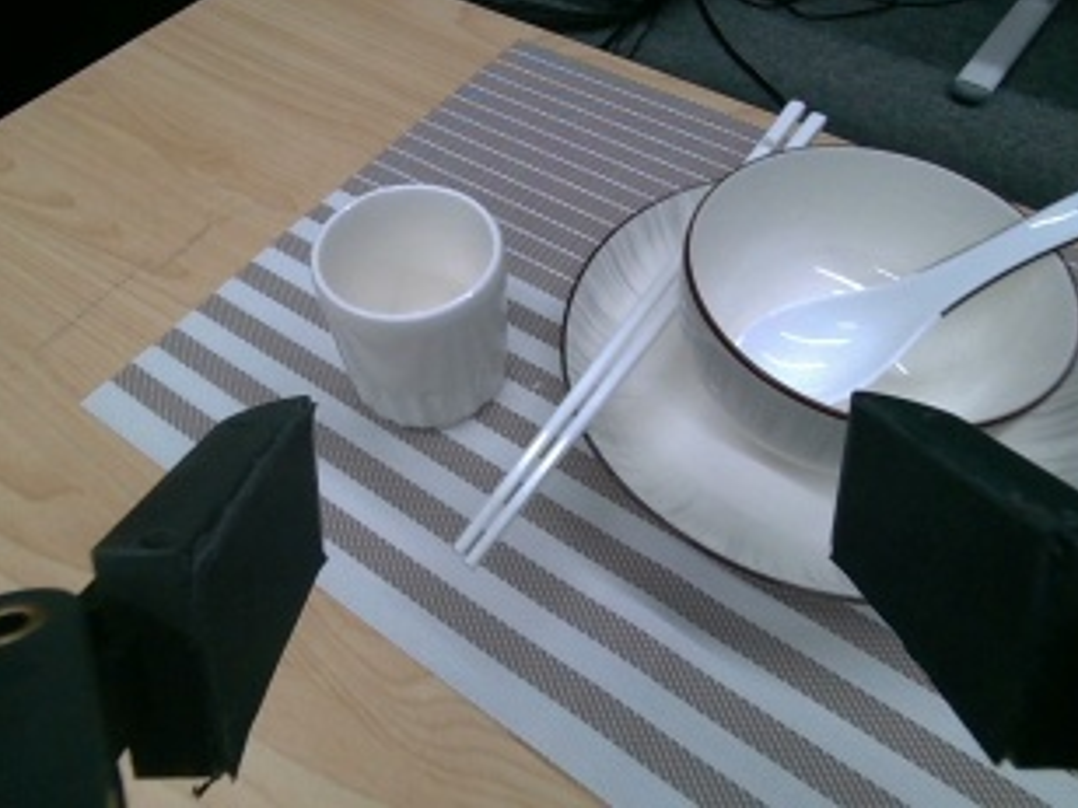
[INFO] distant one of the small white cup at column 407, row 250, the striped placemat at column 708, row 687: small white cup
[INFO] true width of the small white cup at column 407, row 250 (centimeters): 6
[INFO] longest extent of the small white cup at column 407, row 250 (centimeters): 8
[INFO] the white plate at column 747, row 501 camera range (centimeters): 26
